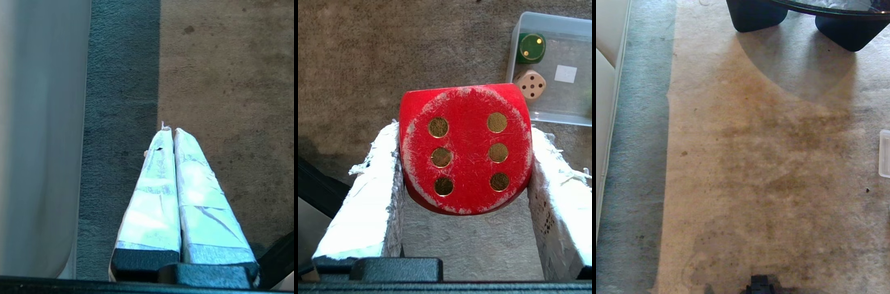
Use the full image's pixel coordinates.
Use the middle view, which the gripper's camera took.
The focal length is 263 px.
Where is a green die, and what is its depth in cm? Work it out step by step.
Pixel: (531, 47)
Opposite edges: (530, 63), (531, 33)
Span in pixels = sqrt((531 - 530)**2 + (63 - 33)**2) = 30 px
True span ~ 5.3 cm
Distance = focal length * true span / span in pixels = 263 * 5.3 / 30 = 46.5 cm
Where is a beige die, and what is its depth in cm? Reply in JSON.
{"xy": [531, 84], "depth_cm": 48.5}
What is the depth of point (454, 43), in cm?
51.8
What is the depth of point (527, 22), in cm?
46.2
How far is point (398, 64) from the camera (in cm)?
52.6
